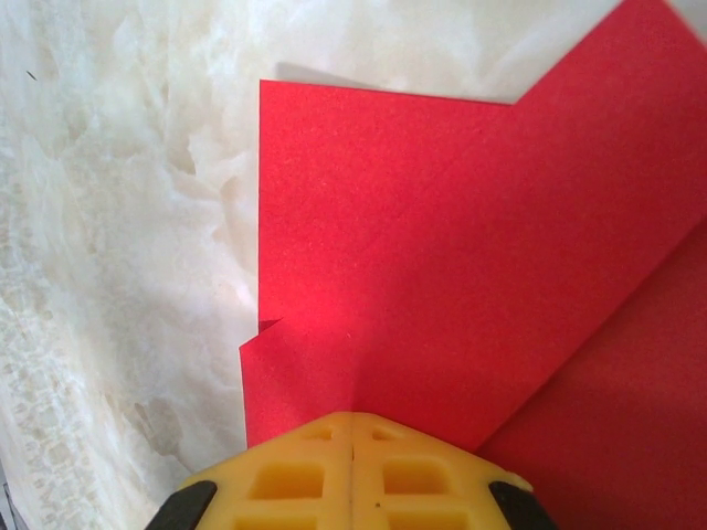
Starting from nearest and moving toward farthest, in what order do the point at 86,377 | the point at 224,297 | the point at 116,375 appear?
the point at 224,297, the point at 116,375, the point at 86,377

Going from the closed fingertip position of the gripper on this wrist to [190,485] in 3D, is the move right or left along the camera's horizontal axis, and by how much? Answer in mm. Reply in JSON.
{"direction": "left", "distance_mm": 24}

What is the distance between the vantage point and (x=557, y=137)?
0.056 meters

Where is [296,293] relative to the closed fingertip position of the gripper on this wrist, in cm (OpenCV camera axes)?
(-1.3, -3.0, 0.1)

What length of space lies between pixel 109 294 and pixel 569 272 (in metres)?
0.167

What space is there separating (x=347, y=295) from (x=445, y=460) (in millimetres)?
34

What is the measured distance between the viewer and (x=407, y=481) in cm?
7.2

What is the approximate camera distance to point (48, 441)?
31.6 cm

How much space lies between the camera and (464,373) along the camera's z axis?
7.2 centimetres

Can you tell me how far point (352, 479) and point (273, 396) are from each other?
49mm

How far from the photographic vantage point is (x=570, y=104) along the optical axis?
0.177 feet

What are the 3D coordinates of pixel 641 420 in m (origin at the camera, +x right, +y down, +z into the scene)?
(0.039, 0.020, 0.058)

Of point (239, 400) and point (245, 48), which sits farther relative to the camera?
point (239, 400)

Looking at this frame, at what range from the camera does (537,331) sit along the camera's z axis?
0.063m

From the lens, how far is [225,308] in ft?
0.383

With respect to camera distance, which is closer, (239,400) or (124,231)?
(239,400)

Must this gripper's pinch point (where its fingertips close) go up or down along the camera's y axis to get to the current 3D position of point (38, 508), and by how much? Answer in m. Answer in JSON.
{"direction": "down", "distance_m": 0.197}

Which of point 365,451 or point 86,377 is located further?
point 86,377

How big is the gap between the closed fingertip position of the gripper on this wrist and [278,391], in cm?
2.3

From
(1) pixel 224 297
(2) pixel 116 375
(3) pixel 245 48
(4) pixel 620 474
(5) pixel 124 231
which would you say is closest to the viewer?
(4) pixel 620 474

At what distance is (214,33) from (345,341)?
0.239 ft

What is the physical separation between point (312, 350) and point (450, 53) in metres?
0.063

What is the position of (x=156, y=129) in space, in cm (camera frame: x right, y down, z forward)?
(-5.5, -3.9, 12.0)

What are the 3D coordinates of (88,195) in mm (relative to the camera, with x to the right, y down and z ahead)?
(-99, -28, 161)

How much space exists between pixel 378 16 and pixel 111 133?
108 millimetres

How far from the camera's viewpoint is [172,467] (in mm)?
168

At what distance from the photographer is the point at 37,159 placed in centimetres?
19.1
